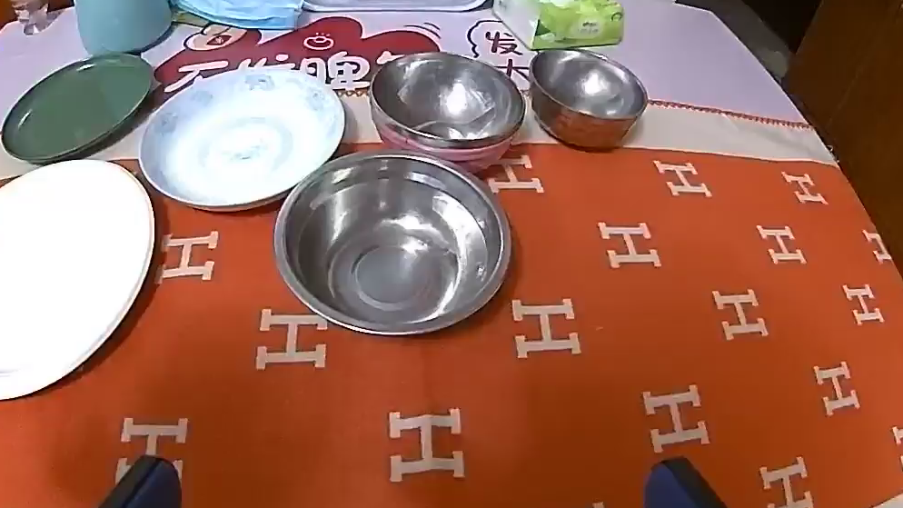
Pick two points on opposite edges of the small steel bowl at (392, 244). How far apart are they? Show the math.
Physical size ≈ 15.3 cm
Edges: (273, 243), (511, 243)
Size in the image = 511 − 273 = 238 px
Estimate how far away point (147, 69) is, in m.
0.497
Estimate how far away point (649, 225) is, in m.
0.442
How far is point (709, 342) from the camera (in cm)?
38.1
